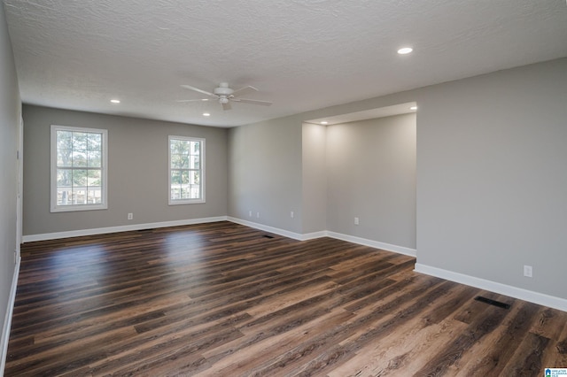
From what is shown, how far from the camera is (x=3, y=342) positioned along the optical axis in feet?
7.22

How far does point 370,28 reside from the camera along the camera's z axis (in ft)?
8.29

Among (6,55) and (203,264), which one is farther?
(203,264)

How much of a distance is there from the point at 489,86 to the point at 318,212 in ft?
12.1

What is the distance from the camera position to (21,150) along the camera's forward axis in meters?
5.12

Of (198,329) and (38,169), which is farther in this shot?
(38,169)

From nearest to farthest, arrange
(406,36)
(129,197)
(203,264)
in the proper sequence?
(406,36) < (203,264) < (129,197)

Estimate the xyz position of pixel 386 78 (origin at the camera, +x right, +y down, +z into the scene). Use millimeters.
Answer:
(1268, -1355, 3787)

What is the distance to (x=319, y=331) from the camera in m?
2.62

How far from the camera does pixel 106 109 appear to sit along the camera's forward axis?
5926mm

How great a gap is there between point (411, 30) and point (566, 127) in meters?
1.94

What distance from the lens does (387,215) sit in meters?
5.38

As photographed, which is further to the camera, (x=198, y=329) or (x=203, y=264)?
(x=203, y=264)

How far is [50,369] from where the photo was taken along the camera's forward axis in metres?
2.09

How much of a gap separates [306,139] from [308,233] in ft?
6.17

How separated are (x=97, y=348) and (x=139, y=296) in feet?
3.31

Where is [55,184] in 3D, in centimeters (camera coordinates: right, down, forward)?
(-447, -8, 604)

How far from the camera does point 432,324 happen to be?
276cm

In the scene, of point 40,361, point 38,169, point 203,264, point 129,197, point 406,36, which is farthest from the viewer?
point 129,197

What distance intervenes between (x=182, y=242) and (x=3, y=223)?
355 centimetres

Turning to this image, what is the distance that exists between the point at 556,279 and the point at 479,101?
6.78 feet

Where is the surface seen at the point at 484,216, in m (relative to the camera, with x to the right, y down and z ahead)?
(2.36, 0.33, 3.63)

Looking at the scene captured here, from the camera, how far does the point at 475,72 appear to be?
352 centimetres
